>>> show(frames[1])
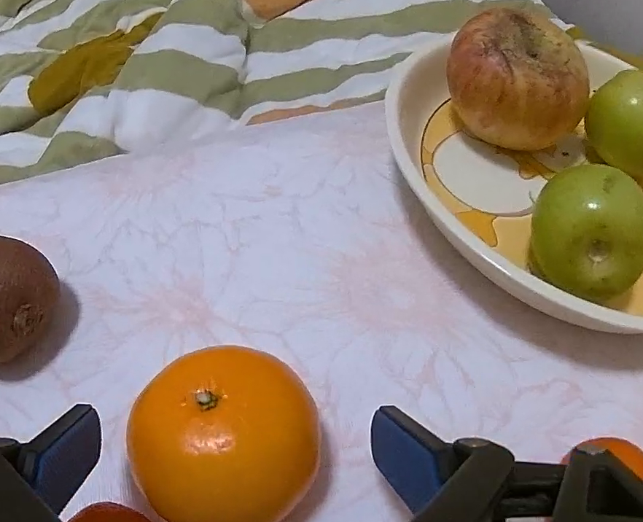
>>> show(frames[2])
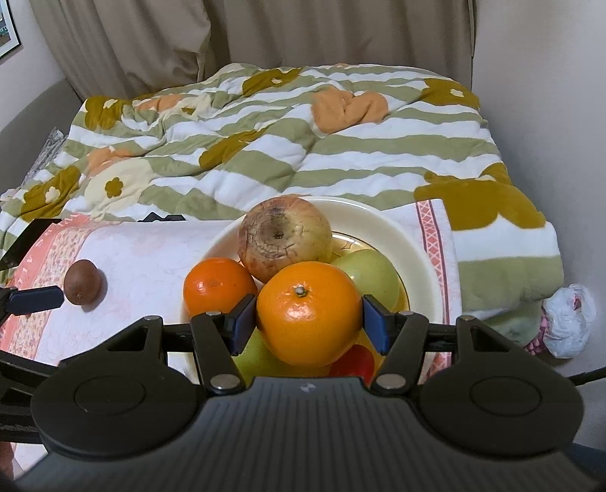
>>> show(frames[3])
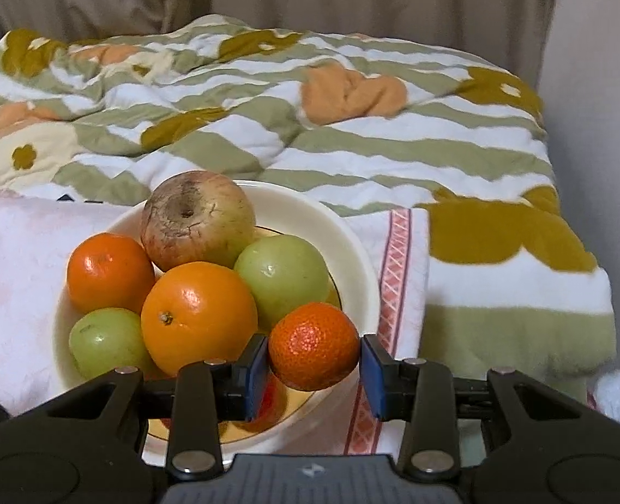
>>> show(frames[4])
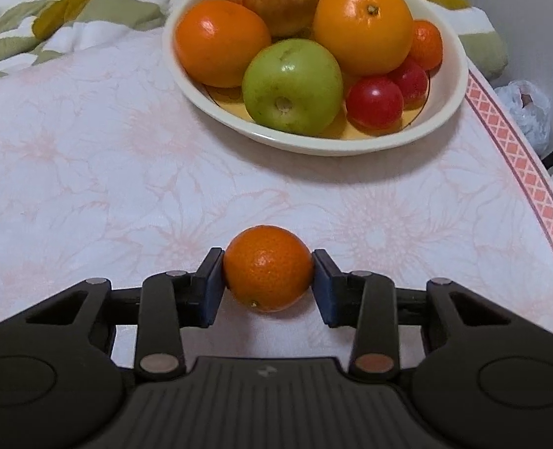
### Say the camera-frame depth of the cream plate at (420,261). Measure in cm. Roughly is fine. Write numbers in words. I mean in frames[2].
Twenty centimetres

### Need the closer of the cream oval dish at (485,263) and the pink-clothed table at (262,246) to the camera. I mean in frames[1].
The cream oval dish

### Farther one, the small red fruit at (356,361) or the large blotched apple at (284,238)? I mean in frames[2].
The large blotched apple

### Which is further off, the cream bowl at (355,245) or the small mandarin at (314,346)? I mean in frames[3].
The cream bowl

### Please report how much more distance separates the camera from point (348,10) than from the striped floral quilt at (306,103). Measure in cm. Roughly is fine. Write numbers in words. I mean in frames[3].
Forty-one centimetres

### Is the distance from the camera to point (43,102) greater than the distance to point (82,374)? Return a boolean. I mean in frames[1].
True

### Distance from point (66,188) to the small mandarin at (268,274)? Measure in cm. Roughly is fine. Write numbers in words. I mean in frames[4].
Fourteen centimetres

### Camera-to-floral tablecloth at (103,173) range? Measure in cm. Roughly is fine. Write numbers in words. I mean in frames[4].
Twenty centimetres

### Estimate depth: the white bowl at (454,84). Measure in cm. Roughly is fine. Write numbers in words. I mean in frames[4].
Nineteen centimetres

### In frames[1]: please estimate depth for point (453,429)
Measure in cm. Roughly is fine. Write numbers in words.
Eighteen centimetres

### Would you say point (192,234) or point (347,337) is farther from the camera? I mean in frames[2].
Point (192,234)

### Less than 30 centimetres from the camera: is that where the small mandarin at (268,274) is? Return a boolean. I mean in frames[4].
True

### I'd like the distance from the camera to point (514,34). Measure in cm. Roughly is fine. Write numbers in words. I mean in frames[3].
One hundred four centimetres

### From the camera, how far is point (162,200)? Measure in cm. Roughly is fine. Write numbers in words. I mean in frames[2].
Sixty-four centimetres

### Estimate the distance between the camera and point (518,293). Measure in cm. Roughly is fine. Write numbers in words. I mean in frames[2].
Thirty-one centimetres

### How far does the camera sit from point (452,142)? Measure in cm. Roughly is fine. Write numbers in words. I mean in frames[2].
Fifty-nine centimetres

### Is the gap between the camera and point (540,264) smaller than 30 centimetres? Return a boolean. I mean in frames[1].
True

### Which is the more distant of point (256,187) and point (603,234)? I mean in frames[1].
Point (256,187)

